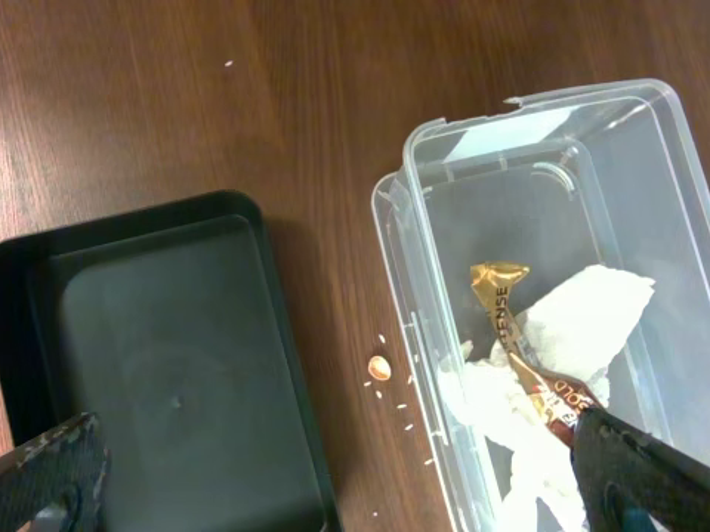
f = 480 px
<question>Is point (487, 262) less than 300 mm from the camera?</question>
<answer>No</answer>
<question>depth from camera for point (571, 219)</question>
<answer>About 409 mm</answer>
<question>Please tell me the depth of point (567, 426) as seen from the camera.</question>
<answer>About 338 mm</answer>
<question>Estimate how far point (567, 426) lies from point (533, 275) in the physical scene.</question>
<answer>About 121 mm</answer>
